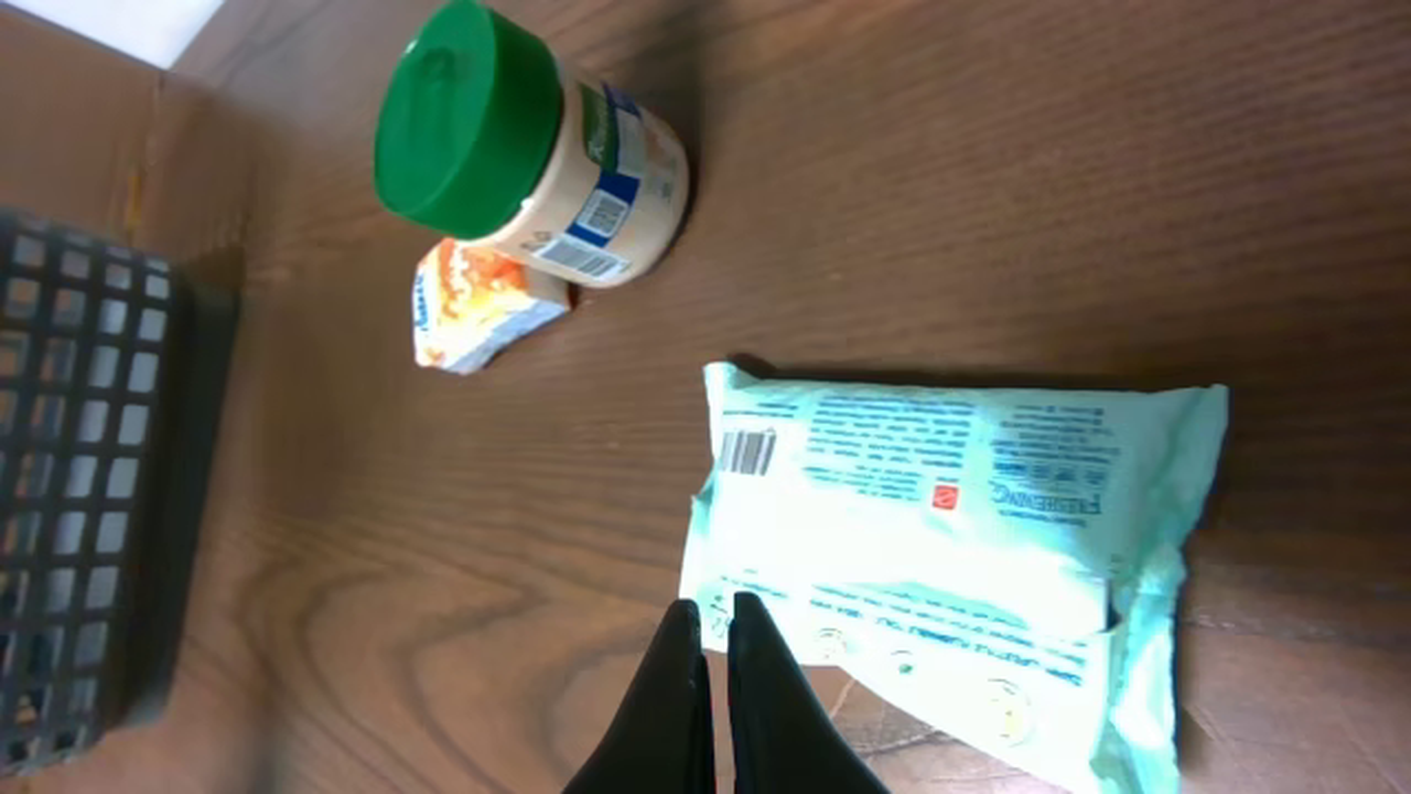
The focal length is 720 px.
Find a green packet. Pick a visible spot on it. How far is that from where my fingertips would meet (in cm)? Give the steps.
Where the fingertips would meet: at (697, 656), depth ≈ 9.5 cm
Green packet: at (949, 526), depth ≈ 15.2 cm
Ahead = object depth − fingertip depth = 15.2 − 9.5 = 5.7 cm
Right of the fingertips ≈ 5.3 cm
Down from the fingertips ≈ -0.7 cm
Total distance = √(ahead² + right² + down²) = √(5.7² + 5.3² + (-0.7)²) = 7.8 cm
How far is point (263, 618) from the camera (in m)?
0.426
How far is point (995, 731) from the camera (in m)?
0.141
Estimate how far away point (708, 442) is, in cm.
23.0
